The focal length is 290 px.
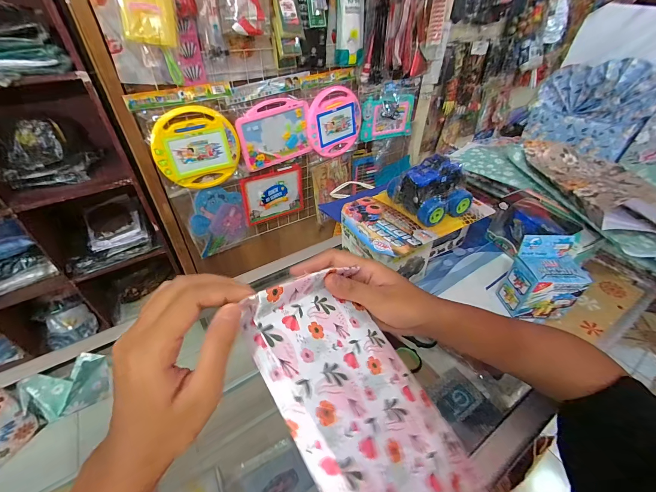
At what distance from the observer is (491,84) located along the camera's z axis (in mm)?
1936

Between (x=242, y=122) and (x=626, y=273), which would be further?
(x=242, y=122)

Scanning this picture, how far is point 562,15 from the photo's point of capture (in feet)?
5.440

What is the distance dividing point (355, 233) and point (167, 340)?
0.970ft

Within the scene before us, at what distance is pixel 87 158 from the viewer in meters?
0.994

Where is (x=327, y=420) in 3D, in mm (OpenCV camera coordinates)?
(-1, 105, 176)

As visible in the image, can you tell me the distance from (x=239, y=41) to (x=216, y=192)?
0.524 meters

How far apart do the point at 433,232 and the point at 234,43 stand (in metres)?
0.914

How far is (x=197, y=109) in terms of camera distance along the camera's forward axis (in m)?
0.958

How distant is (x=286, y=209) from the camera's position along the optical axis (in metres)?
1.402

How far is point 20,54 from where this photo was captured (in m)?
0.712

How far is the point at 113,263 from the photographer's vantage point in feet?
3.704

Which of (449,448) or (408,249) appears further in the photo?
(408,249)

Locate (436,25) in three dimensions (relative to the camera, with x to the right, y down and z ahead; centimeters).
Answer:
(43.0, -87.4, 115.9)

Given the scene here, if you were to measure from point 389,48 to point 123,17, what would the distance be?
34.05 inches

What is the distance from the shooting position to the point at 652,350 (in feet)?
5.045

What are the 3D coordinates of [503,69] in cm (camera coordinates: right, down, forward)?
(110.5, -111.7, 184.4)

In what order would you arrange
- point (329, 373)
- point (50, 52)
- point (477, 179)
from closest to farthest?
point (329, 373) < point (477, 179) < point (50, 52)

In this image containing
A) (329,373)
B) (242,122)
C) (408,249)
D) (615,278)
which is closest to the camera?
(329,373)

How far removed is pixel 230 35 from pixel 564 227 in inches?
39.96

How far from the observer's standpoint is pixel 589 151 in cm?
65.4

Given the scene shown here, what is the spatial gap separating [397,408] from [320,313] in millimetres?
87

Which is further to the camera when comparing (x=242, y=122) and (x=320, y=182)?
(x=320, y=182)
